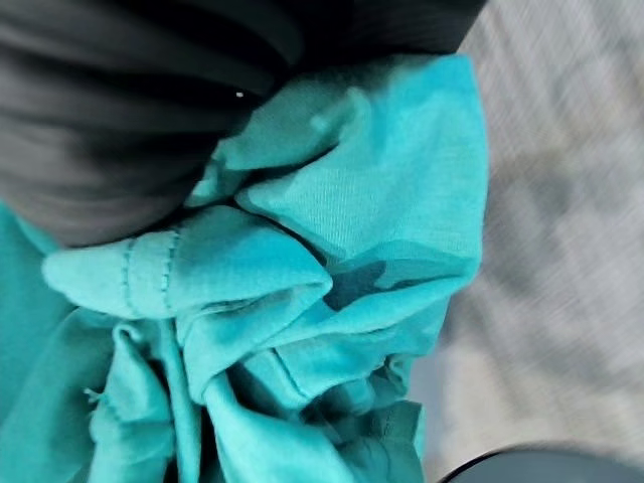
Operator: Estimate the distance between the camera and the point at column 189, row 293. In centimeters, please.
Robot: 6.8
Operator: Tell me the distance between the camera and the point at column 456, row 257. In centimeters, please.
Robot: 8.4
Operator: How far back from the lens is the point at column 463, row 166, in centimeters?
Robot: 6.9
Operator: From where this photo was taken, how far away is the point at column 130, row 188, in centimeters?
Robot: 7.0
